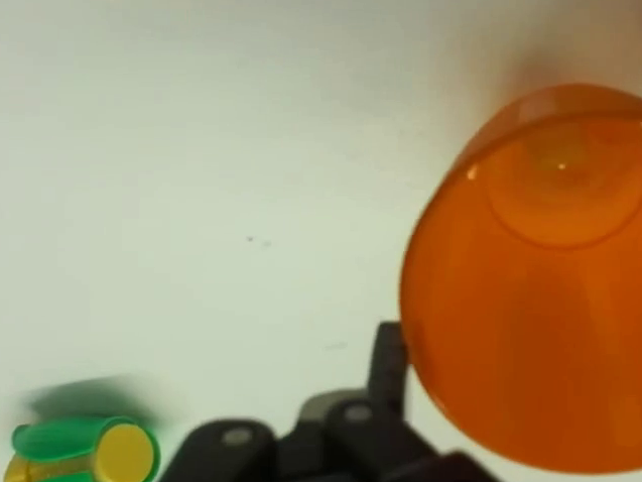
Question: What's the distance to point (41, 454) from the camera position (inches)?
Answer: 12.5 inches.

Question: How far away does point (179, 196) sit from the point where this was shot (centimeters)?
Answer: 25.5 centimeters.

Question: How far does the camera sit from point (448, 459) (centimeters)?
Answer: 9.9 centimeters.

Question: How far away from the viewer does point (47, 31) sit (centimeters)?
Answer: 23.3 centimeters.

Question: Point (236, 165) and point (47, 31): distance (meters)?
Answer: 0.065 meters.

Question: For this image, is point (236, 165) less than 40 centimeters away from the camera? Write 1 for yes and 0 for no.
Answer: 1

